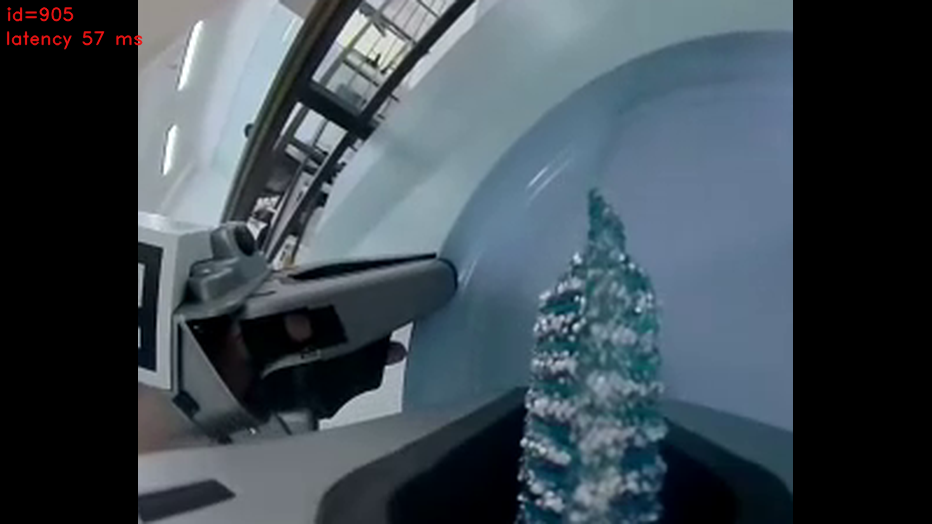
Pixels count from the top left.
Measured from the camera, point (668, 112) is 14.2 cm away.
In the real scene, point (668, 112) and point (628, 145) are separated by 2.6 cm, point to point.
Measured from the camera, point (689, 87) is 13.2 cm away.
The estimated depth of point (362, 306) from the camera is 18.1 cm.
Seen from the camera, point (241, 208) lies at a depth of 125.2 cm.
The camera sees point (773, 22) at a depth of 11.8 cm.
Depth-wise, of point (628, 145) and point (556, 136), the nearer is point (628, 145).
